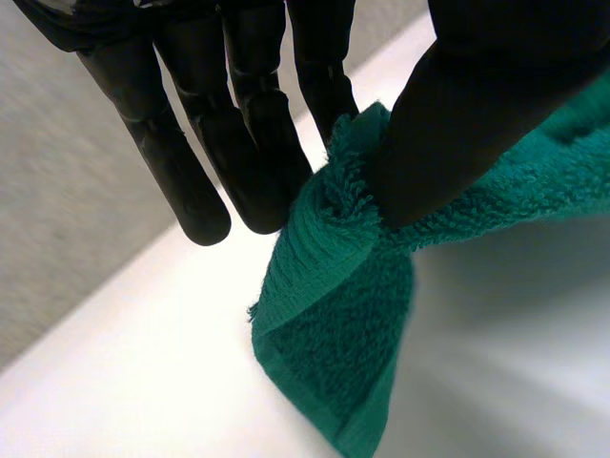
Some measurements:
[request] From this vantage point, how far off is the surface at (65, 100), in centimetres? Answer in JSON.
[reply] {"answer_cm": 53.1}
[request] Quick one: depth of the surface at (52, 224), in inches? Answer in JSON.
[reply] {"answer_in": 21.7}
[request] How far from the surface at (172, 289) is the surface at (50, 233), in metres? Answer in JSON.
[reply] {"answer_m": 0.277}
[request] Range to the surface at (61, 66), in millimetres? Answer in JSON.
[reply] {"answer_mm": 522}
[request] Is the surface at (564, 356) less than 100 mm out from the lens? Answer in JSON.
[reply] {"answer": false}
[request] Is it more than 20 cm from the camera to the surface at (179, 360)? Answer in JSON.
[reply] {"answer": true}
